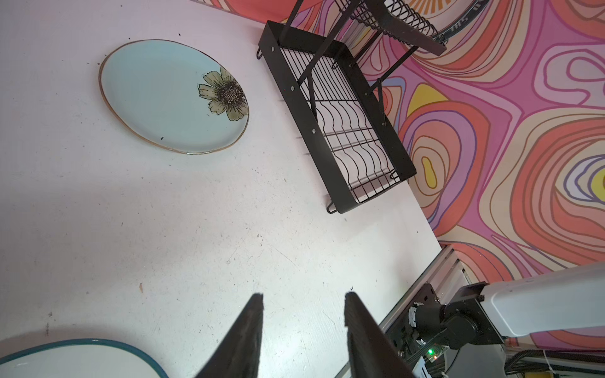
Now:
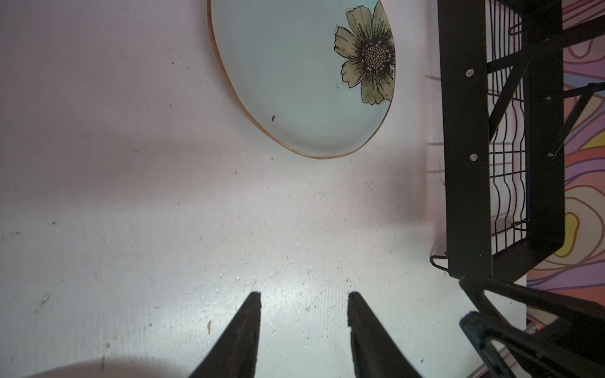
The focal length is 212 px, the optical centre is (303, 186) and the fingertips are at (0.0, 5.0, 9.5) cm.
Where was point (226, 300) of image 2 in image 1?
[153, 265]
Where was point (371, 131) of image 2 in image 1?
[239, 133]
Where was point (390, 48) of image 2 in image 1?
[238, 88]
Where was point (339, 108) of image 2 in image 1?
[212, 126]
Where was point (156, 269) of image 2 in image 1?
[87, 251]
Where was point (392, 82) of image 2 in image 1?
[246, 105]
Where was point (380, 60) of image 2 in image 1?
[234, 96]
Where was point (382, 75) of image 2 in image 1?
[239, 103]
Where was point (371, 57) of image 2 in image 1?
[228, 96]
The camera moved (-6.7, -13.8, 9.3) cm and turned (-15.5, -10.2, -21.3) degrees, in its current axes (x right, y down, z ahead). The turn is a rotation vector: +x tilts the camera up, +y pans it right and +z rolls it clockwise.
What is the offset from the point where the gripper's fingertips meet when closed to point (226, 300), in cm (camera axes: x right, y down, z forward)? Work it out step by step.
Match in image 1: (153, 265)
Lens distortion: small
Without the rotation = (153, 265) rotated by (15.5, 10.2, 21.3) degrees = (201, 156)
Parallax in y = 156 - 300 = -144 px
Pixels from centre = 156 - 186 = -30 px
Depth = (focal length * move down - pixels from centre * move ahead) / parallax = (212 * (-13.8) - (-30) * 9.3) / (-144) = (-2925.6 - (-279)) / (-144) = -2646.6 / (-144) = 18.4 cm
Right of the camera ≈ -6.7 cm
Down from the camera ≈ 9.3 cm
From the fingertips = (right, down, depth) - fingertips = (-6.7, 9.3, 18.4) - (0.0, 5.0, 9.5) = (-6.7, 4.3, 8.9) cm
Would closing now pinch that exact spot? no
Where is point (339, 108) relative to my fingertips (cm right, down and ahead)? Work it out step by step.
Match in image 1: (212, 126)
Lens distortion: small
Without the rotation = (212, 126) rotated by (15.5, 10.2, 21.3) degrees = (285, 37)
Parallax in y = 37 - 108 = -71 px
Pixels from centre = 37 - 186 = -149 px
Depth = (focal length * move down - pixels from centre * move ahead) / parallax = (212 * (-13.8) - (-149) * 9.3) / (-71) = (-2925.6 - (-1385.7)) / (-71) = -1539.9 / (-71) = 21.7 cm
Right of the camera ≈ 3.6 cm
Down from the camera ≈ -7.4 cm
From the fingertips = (right, down, depth) - fingertips = (3.6, -7.4, 21.7) - (0.0, 5.0, 9.5) = (3.6, -12.4, 12.2) cm
Would closing now pinch that exact spot? no
